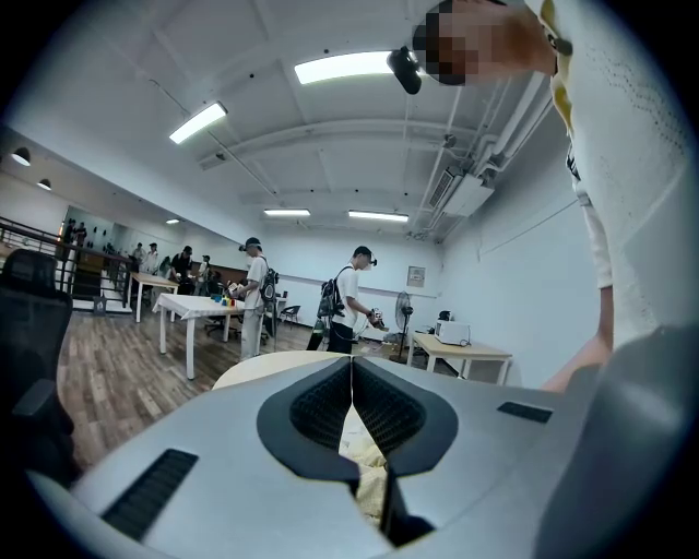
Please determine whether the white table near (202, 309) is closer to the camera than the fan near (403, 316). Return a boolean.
true
